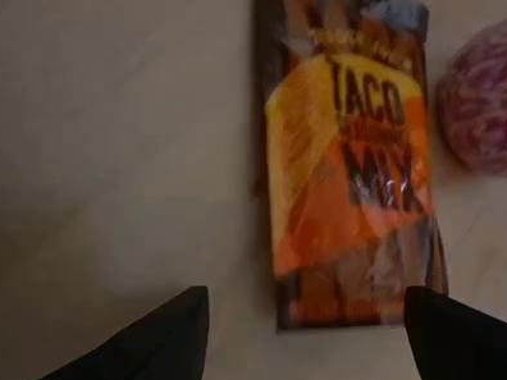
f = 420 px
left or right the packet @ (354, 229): Right
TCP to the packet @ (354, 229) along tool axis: 3 cm
